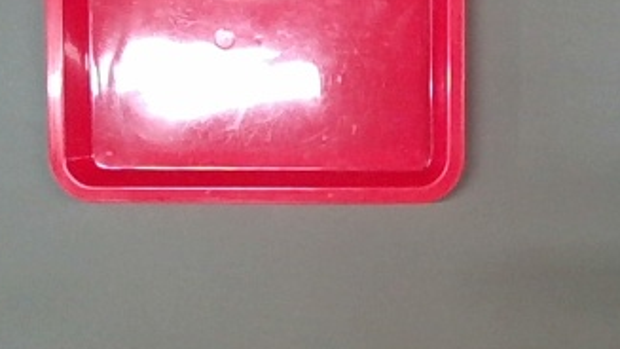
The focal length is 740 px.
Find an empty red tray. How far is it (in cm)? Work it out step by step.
Position in the image: (256, 33)
Edges: (46, 34), (465, 34)
Apparent span = 465 - 46 = 419 px
Physical span: about 33.3 cm
Depth = focal length * physical span / apparent span = 740 * 33.3 / 419 = 58.8 cm
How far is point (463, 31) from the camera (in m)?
0.579
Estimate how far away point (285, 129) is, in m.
0.611
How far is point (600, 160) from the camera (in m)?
0.610
